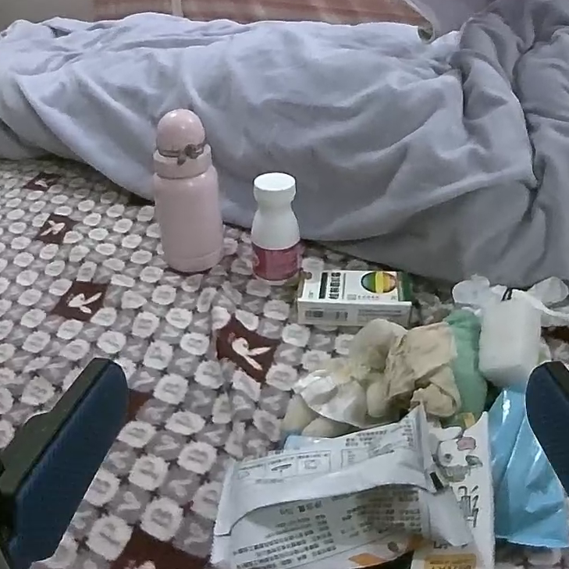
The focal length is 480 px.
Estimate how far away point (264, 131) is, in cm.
51.5
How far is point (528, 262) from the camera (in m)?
0.409
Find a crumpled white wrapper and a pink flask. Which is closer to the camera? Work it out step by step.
Crumpled white wrapper: at (334, 515), depth ~ 21.3 cm
Pink flask: at (186, 195), depth ~ 45.0 cm
Compare the depths: 21.3 < 45.0
Closer: crumpled white wrapper
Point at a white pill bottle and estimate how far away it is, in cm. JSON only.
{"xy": [275, 230], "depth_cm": 45.9}
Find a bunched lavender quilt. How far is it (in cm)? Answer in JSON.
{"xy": [412, 148], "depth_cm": 43.4}
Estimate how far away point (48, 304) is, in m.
0.425
